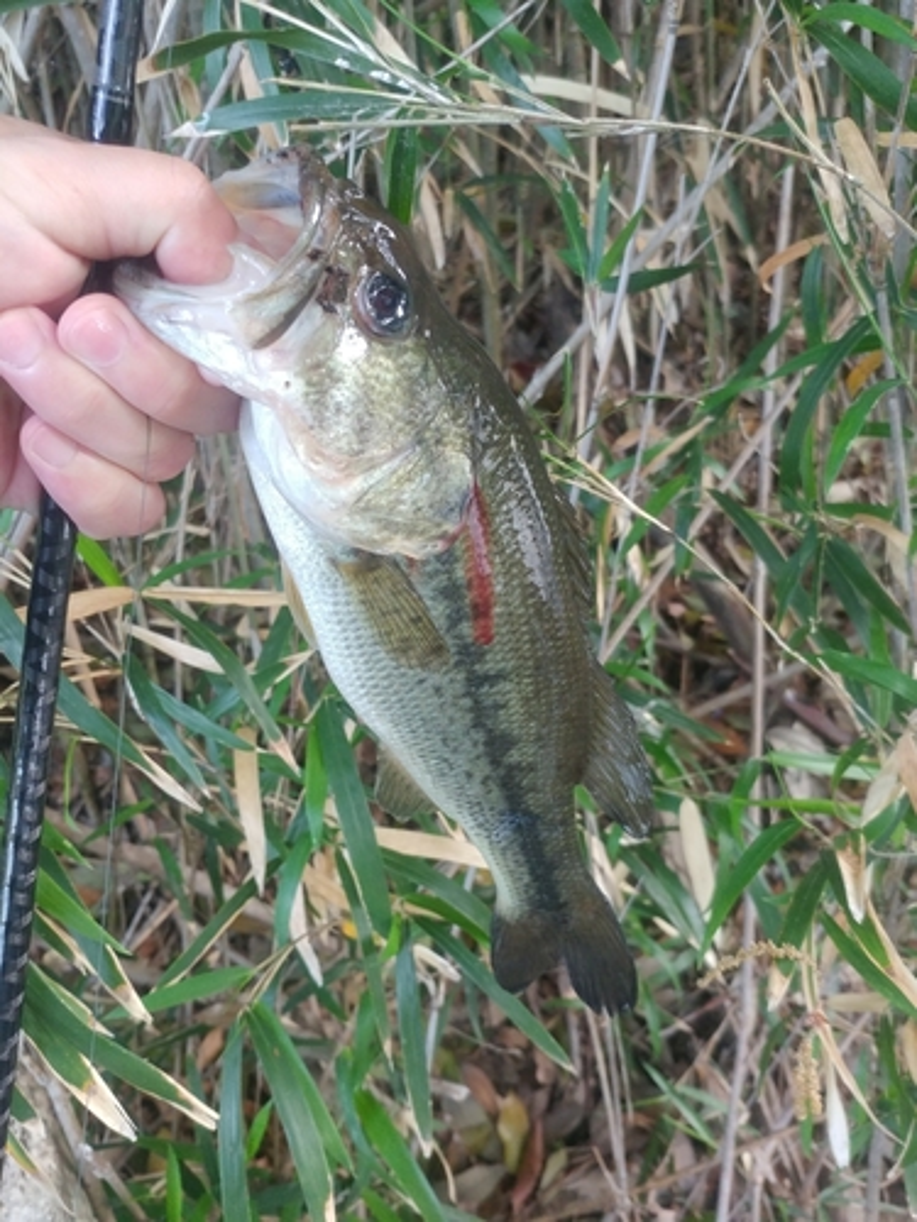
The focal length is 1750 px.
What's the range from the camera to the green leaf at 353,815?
57.6 centimetres

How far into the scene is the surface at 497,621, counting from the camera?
50.3 centimetres

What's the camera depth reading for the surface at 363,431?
47.6 centimetres

